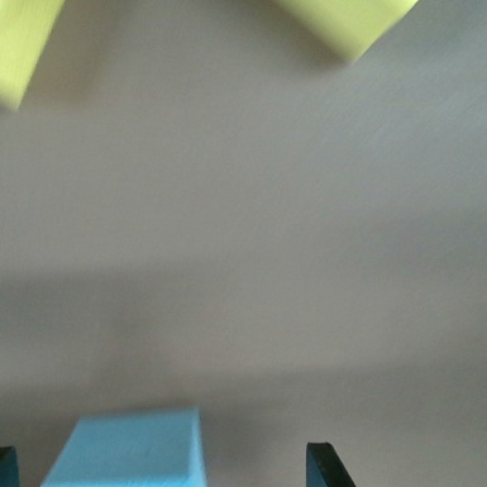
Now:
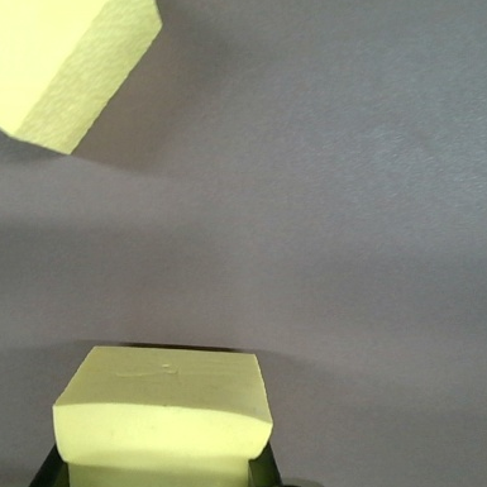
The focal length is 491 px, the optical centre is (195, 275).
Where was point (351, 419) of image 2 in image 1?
[301, 293]
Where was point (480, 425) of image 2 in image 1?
[415, 276]
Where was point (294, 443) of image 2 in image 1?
[257, 324]
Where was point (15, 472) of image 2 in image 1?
[26, 400]
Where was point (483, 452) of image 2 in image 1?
[424, 299]
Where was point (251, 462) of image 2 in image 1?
on the gripper
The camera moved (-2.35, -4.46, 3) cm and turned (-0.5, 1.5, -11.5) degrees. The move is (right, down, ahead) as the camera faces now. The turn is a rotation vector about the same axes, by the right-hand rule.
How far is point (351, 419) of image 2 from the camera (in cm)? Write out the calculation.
Same point in image 1: (301, 293)
Lens distortion: small
Without the rotation = (301, 293) rotated by (0.5, -1.5, 11.5) degrees = (282, 308)
Disparity in y = 308 − 419 = -111 px
Pixels from centre = 308 − 275 = 33 px
Depth = (focal length × move down − pixels from centre × move ahead) ÷ disparity = (491 × (-4.46) − 33 × 3) ÷ (-111) = (-2189.86 − 99) ÷ (-111) = -2288.86 ÷ (-111) = 20.6 cm
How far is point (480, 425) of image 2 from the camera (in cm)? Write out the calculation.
Same point in image 1: (415, 276)
Lens distortion: small
Without the rotation = (415, 276) rotated by (0.5, -1.5, 11.5) degrees = (396, 314)
Disparity in y = 314 − 425 = -111 px
Pixels from centre = 314 − 275 = 39 px
Depth = (focal length × move down − pixels from centre × move ahead) ÷ disparity = (491 × (-4.46) − 39 × 3) ÷ (-111) = (-2189.86 − 117) ÷ (-111) = -2306.86 ÷ (-111) = 20.8 cm
